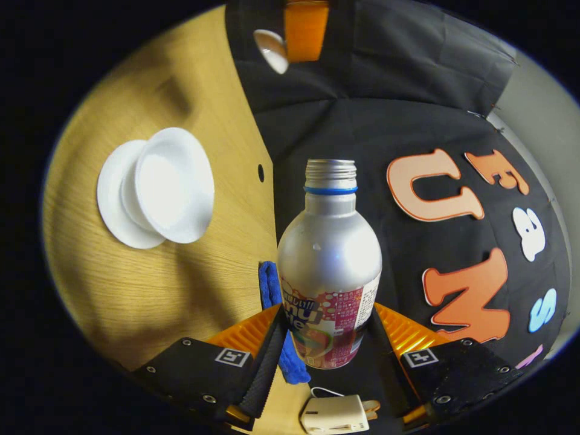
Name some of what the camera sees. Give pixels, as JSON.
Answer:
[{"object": "clamped silver metal water bottle", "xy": [329, 260]}, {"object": "open white porcelain teacup", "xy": [170, 184]}]

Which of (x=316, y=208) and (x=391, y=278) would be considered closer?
(x=316, y=208)

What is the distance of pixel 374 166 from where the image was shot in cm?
54.9

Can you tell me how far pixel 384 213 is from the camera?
19.09 inches

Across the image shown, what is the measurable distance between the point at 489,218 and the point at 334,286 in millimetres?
640

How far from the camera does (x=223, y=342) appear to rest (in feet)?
0.265

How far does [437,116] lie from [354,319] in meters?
0.981

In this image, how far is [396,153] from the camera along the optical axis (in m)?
0.542

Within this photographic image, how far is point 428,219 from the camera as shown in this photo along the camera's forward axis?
42.6 cm

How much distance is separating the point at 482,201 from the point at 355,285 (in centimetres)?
65.8

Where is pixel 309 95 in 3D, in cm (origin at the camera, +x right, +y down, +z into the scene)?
(5.0, -55.1, 62.6)

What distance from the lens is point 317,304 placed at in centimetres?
8.7

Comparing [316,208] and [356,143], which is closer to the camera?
[316,208]

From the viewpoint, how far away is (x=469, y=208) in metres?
0.392

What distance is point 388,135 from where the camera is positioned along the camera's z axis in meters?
0.578

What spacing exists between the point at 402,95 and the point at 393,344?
97.5 centimetres

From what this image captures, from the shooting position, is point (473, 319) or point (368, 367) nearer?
point (473, 319)

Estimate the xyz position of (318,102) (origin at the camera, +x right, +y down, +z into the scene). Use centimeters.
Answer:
(9.0, -52.4, 64.6)
